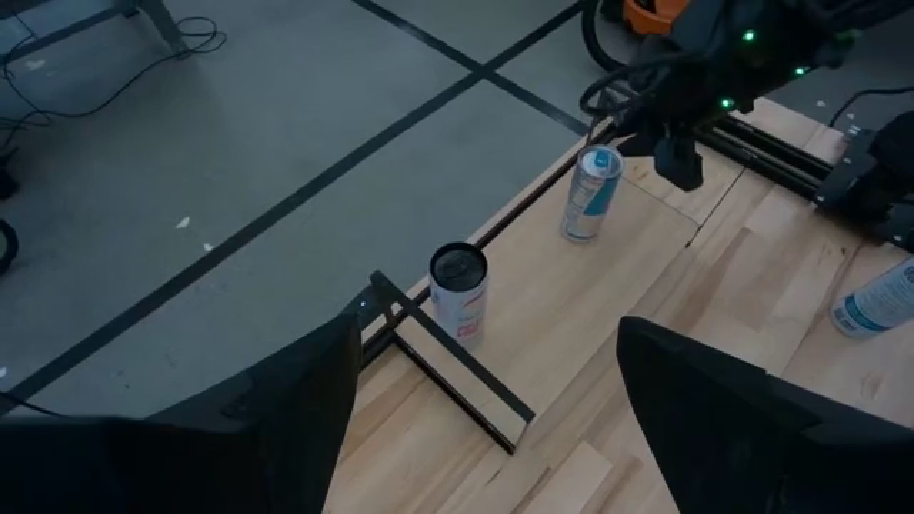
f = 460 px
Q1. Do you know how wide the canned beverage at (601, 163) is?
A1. 0.049m

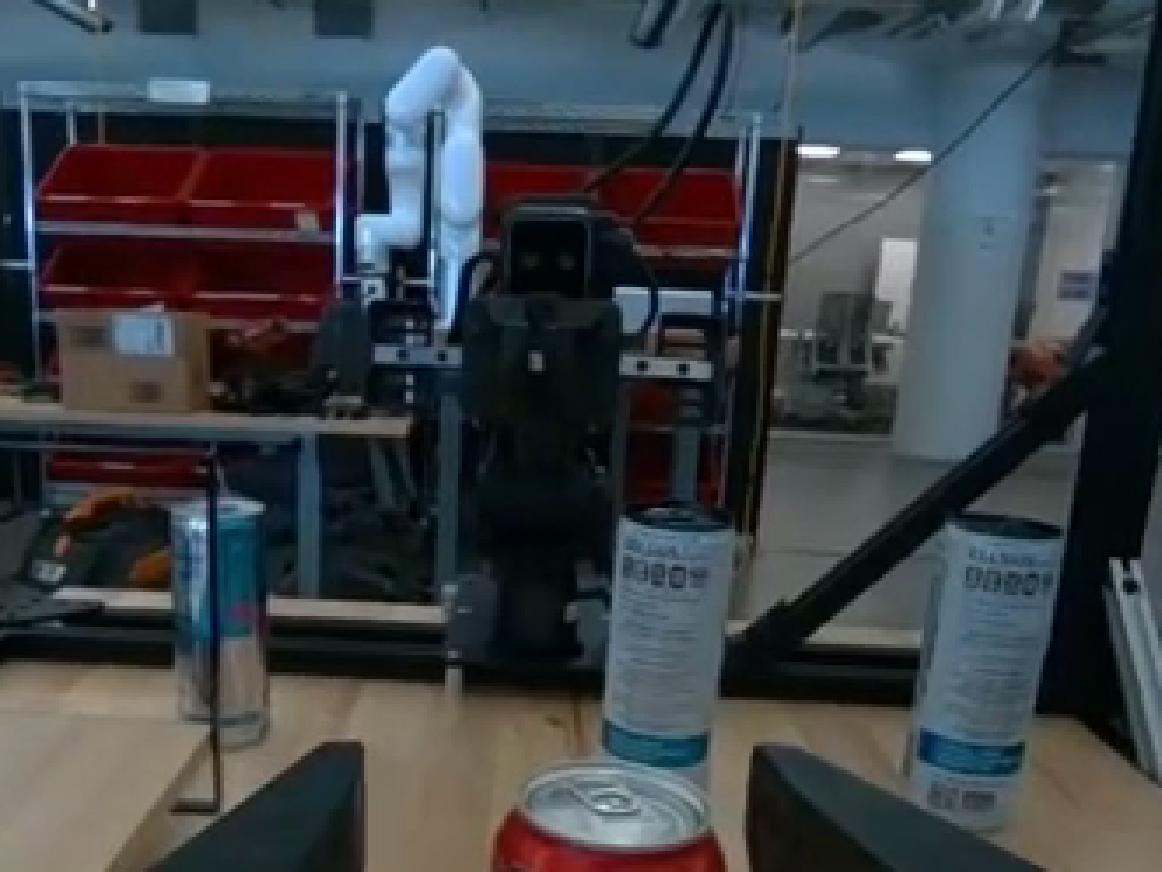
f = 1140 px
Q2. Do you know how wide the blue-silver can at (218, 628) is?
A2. 0.048m

